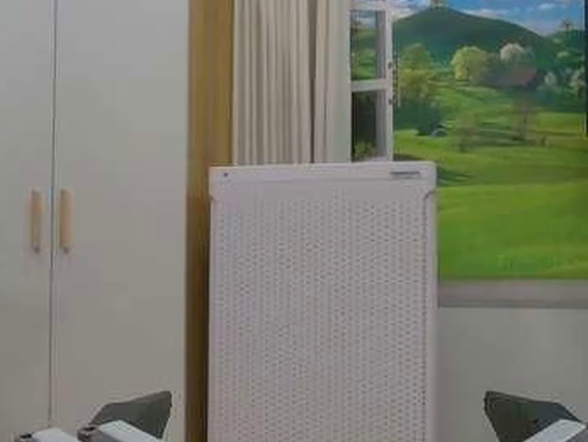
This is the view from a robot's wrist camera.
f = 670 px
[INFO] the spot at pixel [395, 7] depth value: 213.0 cm
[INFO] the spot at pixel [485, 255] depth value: 202.2 cm
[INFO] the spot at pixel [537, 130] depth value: 200.3 cm
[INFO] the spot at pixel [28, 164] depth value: 184.3 cm
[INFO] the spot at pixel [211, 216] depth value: 168.6 cm
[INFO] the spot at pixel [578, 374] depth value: 193.9 cm
